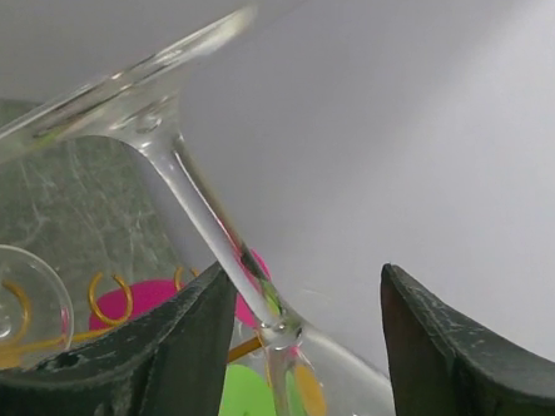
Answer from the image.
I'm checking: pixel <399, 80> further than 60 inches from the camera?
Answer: No
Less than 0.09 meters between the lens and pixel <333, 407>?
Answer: No
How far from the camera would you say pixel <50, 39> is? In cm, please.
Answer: 67.2 centimeters
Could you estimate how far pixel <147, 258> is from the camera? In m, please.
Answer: 0.875 meters
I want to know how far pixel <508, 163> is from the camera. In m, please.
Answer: 0.763 meters
